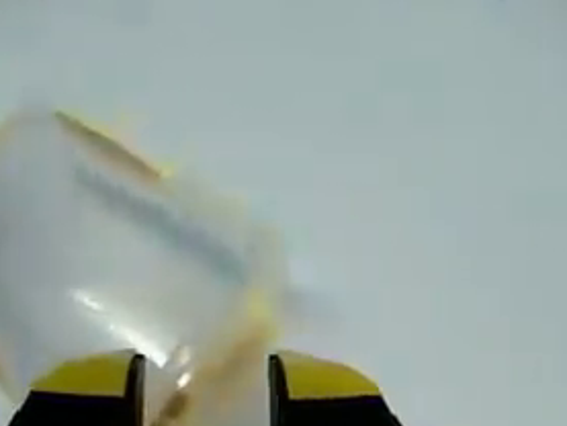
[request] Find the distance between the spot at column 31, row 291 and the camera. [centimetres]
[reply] The camera is 21.9 cm from the spot at column 31, row 291.
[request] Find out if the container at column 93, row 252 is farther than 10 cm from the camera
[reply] Yes
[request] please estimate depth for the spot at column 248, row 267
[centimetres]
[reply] That's 22.2 cm.
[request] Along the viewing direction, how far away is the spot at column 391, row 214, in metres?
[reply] 0.232 m or so.
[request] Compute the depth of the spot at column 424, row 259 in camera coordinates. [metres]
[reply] It's 0.217 m away.
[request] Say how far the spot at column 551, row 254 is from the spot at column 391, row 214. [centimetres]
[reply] Around 9.8 cm, point to point.
